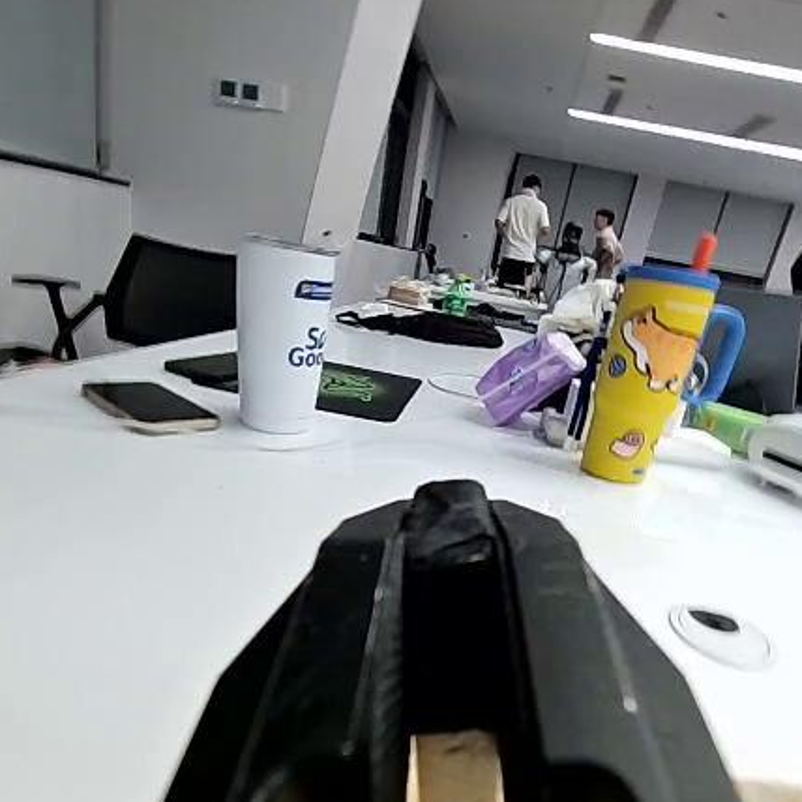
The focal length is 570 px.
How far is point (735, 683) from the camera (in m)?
0.291
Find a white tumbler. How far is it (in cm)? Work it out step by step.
Pixel: (285, 280)
Edge pixels: (237, 331), (324, 341)
Apparent size = √((324 − 237)² + (341 − 331)²) = 88 px
True size ≈ 7.7 cm
Depth = focal length × true size / apparent size = 570 × 7.7 / 88 = 49.9 cm
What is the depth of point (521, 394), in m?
0.676
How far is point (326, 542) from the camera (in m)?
0.080
